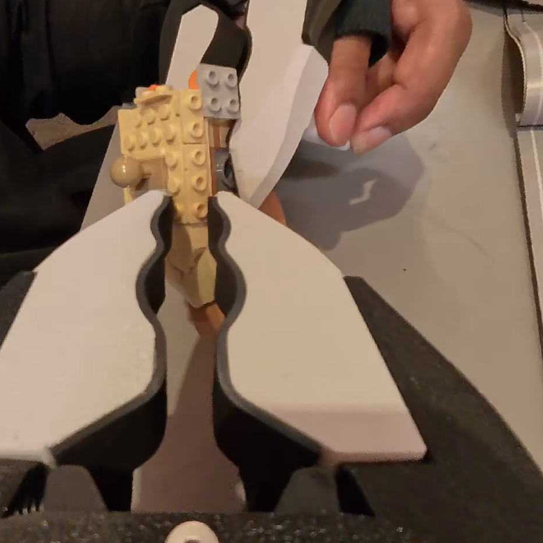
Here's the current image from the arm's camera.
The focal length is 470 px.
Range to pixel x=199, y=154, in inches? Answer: Approximately 5.4in
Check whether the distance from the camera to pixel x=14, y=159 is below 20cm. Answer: No
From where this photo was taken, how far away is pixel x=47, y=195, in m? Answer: Approximately 0.339m
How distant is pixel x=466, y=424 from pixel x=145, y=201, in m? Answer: Approximately 0.081m
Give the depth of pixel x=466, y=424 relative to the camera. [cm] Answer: Approximately 7.6cm
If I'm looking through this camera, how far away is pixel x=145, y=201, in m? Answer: Approximately 0.114m
